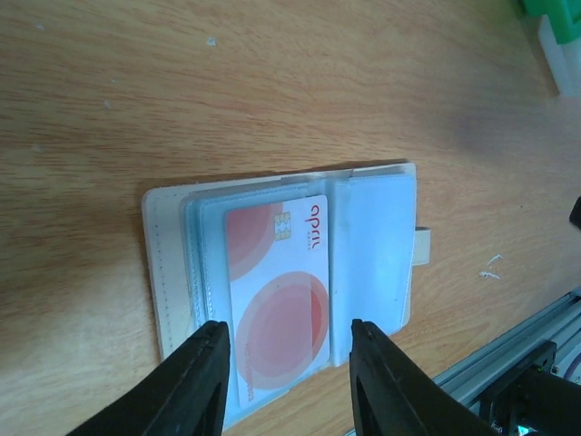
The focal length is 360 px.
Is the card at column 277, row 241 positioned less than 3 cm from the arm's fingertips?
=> Nope.
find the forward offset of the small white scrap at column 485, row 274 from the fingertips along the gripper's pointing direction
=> 7.3 in.
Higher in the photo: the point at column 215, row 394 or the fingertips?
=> The fingertips.
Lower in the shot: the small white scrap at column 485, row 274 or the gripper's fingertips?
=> The gripper's fingertips.
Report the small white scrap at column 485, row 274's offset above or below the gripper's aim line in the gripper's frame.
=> Down 4.3 in.
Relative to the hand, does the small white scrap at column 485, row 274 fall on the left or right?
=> Right.
